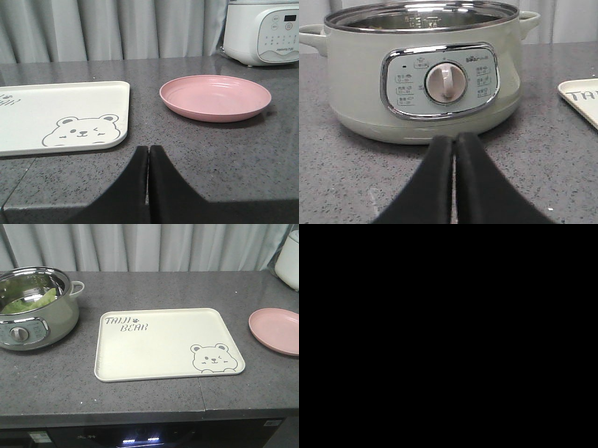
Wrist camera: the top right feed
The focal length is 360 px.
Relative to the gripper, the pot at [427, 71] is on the left.
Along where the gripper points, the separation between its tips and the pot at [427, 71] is 21.7 centimetres.
